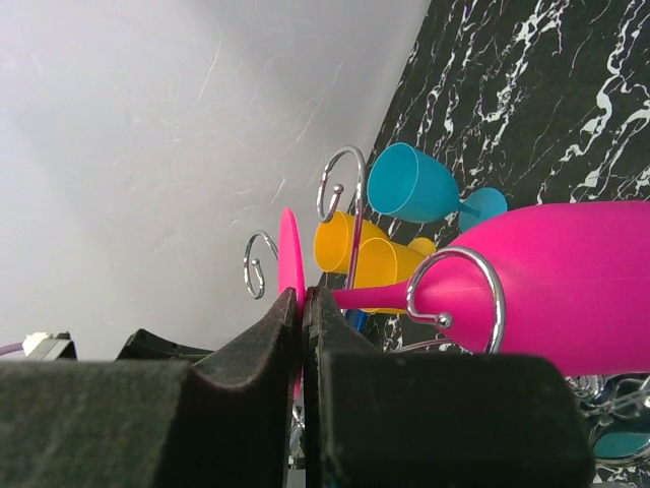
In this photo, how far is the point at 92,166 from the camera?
62.7 centimetres

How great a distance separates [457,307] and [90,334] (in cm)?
77.6

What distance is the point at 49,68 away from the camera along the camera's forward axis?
554mm

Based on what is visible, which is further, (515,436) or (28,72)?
(28,72)

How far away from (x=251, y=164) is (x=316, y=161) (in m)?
0.129

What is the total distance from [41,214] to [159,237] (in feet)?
0.593

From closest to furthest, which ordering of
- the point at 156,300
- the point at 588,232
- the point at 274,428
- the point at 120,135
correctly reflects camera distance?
the point at 274,428
the point at 588,232
the point at 120,135
the point at 156,300

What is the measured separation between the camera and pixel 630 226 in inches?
5.68

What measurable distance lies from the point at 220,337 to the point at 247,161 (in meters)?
0.384

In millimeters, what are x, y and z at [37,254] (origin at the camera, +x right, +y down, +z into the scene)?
(-472, 11, 646)

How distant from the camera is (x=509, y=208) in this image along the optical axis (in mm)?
501

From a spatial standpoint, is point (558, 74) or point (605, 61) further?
point (558, 74)

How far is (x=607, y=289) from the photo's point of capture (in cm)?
14.0

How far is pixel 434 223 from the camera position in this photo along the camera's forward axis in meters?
0.601

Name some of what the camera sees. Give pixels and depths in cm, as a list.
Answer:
- chrome scroll [457, 295]: 15.3 cm
- bowl [569, 285]: 14.3 cm

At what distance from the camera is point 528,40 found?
0.522 m

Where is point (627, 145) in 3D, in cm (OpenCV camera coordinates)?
(30.5, -10.3, 39.9)

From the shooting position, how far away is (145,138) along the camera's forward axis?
0.640 m
